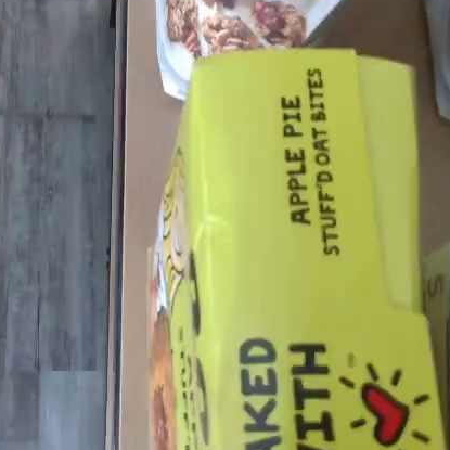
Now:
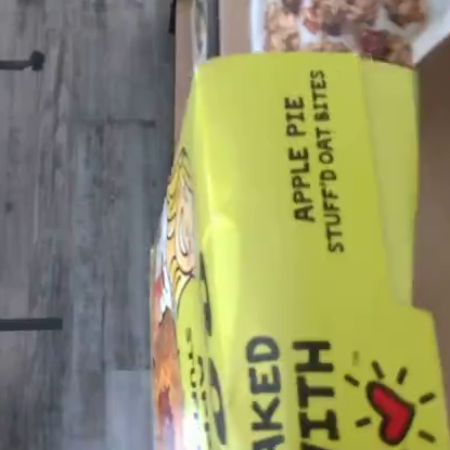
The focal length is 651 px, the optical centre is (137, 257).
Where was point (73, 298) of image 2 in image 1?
[7, 297]
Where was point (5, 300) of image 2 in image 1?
out of view
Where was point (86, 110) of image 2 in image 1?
[24, 103]
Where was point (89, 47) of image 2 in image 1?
[28, 39]
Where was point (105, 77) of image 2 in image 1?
[44, 70]
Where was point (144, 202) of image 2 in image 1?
[83, 199]
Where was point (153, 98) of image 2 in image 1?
[93, 93]
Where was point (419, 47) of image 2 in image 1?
[312, 18]
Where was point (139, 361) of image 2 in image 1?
[75, 361]
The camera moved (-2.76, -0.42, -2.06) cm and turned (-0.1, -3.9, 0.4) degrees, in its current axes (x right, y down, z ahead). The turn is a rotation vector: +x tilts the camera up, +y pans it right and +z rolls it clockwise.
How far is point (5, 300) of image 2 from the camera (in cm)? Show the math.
Match in image 1: out of view, so can't triangulate
Estimated depth: about 103.0 cm
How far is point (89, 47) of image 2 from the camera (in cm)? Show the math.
Match in image 1: (28, 39)
Lens distortion: small
With the camera's turn undone = (28, 39) rotated by (0.1, 3.9, -0.4) degrees = (72, 40)
Disparity in x = 72 - 89 = -17 px
Pixels from centre = 72 - 137 = -65 px
Depth = (focal length * move right - pixels from centre * move ahead) / disparity = (651 * (-2.76) - (-65) * (-2.06)) / (-17) = (-1796.76 - 133.9) / (-17) = -1930.66 / (-17) = 113.6 cm
